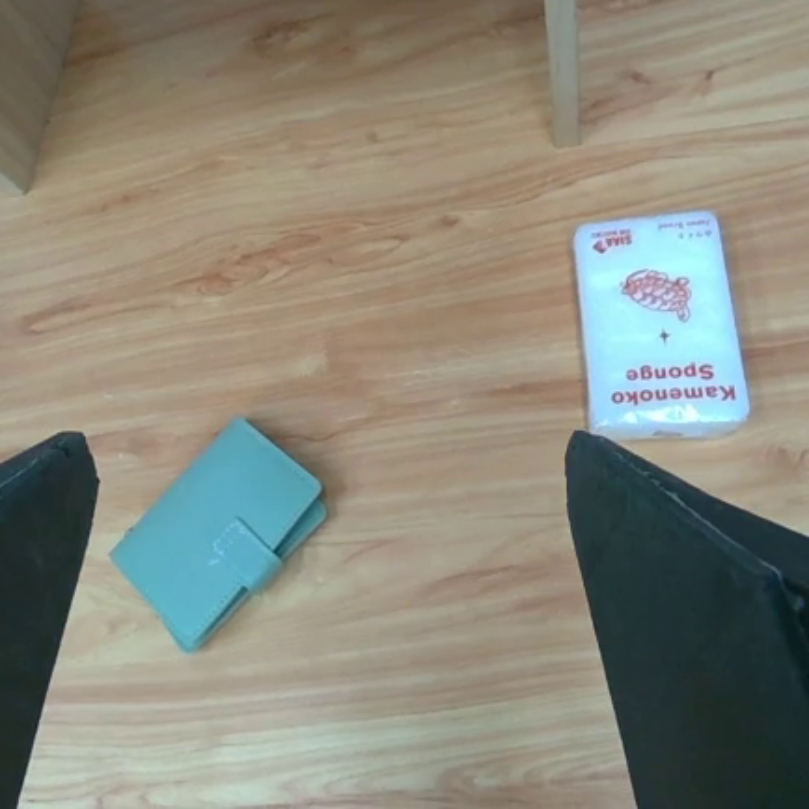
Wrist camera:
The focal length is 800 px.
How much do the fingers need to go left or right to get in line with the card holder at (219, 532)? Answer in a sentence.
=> I need to move sideways to line up with the card holder at (219, 532), and the move is 5.2cm left.
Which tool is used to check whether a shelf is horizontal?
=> A spirit level
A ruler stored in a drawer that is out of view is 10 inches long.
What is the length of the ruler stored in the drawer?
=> The ruler stored in the drawer is 10 inches long.
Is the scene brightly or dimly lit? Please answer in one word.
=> Brightly
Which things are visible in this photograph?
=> The photograph shows a teal wallet-like case with a strap, a white packaged Kamenoko sponge, two dark gripper fingers, and parts of wooden furniture on a wood-grain surface.
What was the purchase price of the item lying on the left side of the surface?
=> The purchase price of that item cannot be determined from the photograph.
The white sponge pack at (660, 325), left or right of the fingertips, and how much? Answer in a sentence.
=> The horizontal offset in the image from the tool tip to the white sponge pack at (660, 325) is 16.5cm right.
